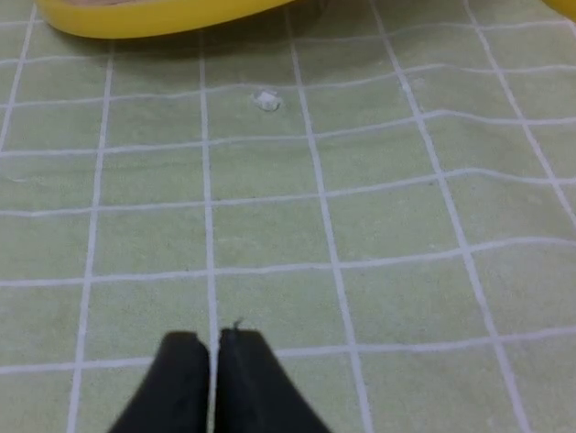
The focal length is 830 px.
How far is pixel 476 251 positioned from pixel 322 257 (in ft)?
0.188

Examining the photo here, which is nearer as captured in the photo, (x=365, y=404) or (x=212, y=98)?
(x=365, y=404)

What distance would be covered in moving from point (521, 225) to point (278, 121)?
0.382ft

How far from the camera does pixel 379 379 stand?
0.283m

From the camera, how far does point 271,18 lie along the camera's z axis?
1.477ft

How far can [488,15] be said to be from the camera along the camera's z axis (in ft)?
1.476

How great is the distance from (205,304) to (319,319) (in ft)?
0.137

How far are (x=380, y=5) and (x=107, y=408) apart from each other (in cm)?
28.1

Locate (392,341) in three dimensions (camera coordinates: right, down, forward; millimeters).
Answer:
(36, 43, 294)

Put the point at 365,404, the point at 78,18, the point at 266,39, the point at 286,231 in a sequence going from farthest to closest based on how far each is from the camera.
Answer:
the point at 266,39, the point at 78,18, the point at 286,231, the point at 365,404

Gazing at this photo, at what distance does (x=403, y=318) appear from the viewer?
0.301 metres

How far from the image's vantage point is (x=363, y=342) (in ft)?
0.964

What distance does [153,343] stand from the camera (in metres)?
0.291

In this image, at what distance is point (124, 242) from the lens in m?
0.327

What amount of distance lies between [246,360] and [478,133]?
0.288 m

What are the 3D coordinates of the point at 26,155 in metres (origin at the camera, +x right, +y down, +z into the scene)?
(-0.119, -0.028, 0.366)

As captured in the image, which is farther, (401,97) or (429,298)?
(401,97)

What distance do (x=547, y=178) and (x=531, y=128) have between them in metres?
0.034

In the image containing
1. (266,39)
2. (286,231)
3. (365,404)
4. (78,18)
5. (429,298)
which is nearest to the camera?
(365,404)

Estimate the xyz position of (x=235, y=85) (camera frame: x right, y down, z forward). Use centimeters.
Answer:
(-2.6, -6.4, 40.5)

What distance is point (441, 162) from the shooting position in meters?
0.357

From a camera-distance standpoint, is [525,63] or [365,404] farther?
[525,63]

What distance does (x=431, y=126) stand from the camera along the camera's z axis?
0.376 meters
